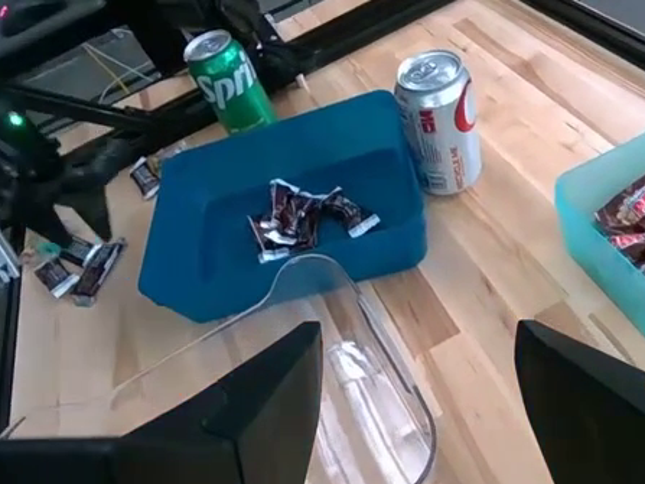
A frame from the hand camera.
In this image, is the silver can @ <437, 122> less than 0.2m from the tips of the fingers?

nope

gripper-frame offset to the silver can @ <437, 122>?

0.033m to the right / 0.027m up / 0.301m forward

